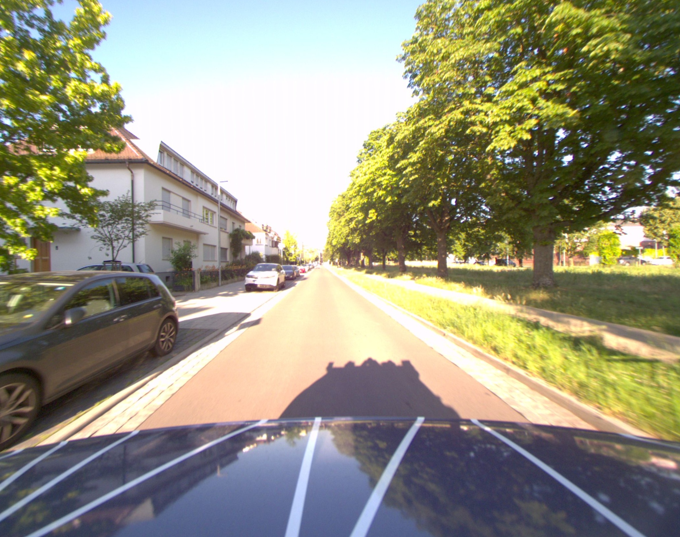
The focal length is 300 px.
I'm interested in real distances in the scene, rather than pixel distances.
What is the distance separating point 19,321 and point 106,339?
160cm

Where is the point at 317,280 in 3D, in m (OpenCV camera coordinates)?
(-2.16, 1.13, 27.17)

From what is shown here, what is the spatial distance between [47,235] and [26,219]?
55cm

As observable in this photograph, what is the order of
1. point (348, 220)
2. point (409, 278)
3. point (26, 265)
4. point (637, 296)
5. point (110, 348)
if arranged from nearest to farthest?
point (110, 348)
point (26, 265)
point (637, 296)
point (409, 278)
point (348, 220)

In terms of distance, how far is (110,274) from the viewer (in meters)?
11.4

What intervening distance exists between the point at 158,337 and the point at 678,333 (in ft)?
30.7

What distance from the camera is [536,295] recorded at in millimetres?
11567

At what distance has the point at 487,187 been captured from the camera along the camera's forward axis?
37.4 ft

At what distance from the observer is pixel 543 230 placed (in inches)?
408

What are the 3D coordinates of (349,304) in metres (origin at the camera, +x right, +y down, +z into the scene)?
(0.34, 1.54, 12.89)

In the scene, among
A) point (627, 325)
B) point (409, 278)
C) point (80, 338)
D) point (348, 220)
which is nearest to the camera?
point (80, 338)

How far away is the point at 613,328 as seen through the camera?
7.06m

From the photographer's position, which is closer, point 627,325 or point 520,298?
point 627,325

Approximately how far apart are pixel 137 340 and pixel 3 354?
1700mm

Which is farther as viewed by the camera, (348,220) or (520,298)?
(348,220)

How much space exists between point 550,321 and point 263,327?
743cm

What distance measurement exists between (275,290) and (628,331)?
1402 centimetres

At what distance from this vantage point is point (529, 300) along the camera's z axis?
10811 mm

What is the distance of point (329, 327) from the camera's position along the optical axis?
8.22m

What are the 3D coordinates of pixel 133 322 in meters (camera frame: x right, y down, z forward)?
(-3.00, 0.78, 4.17)

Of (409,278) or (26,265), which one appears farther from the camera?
(409,278)

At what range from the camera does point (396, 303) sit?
12.1 metres

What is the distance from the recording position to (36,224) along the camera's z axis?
689 cm
